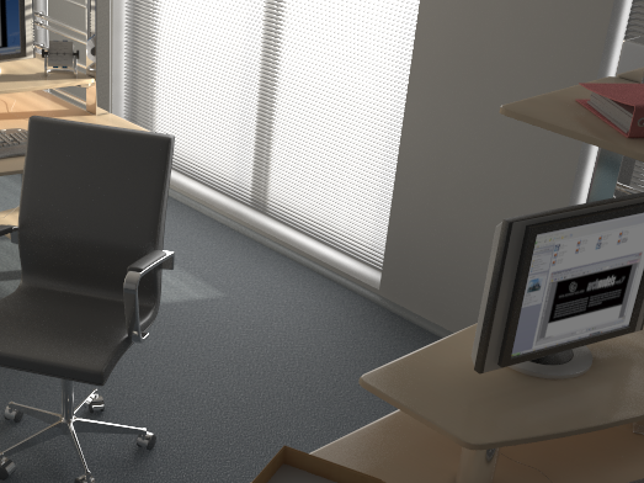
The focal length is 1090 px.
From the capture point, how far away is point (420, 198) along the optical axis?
14.9 ft

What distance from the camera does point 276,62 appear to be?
506 cm

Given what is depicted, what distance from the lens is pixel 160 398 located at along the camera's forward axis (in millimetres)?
3958

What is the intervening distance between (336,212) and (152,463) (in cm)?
179

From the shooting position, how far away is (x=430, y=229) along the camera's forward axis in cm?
454

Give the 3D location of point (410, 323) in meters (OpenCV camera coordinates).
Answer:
(0.37, 0.35, 4.69)

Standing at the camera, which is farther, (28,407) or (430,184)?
(430,184)

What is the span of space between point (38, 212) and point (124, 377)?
0.85 meters

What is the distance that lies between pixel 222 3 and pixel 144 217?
2.22 m

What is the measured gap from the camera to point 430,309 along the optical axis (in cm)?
465

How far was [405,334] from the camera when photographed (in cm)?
459

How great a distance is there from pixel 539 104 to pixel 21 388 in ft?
7.39

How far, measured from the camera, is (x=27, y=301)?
3.48 m

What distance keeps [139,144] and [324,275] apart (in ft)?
5.71

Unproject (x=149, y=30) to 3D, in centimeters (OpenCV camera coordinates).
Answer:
(-89, -109, 565)

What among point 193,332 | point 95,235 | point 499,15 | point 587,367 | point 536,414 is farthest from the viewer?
point 193,332

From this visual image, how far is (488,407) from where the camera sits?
8.10 ft

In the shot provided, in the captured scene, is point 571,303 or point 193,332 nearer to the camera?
point 571,303

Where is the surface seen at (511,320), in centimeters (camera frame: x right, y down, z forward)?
(42, 18, 247)

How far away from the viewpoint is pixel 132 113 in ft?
19.4

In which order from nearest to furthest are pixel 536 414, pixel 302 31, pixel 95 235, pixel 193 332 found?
pixel 536 414 → pixel 95 235 → pixel 193 332 → pixel 302 31

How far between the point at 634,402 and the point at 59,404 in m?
2.11

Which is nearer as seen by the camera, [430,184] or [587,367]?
[587,367]
